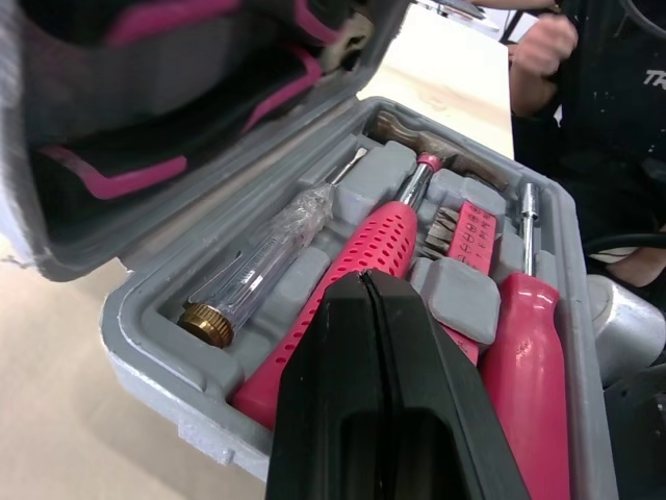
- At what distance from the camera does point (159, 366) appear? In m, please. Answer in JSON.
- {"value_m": 0.08}
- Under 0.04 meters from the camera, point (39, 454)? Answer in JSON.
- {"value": false}
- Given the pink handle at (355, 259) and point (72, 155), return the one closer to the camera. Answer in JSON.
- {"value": "point (72, 155)"}
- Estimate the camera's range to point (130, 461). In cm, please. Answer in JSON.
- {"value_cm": 10}
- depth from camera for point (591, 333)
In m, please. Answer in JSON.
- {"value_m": 0.13}
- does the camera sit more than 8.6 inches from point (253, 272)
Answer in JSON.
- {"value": false}
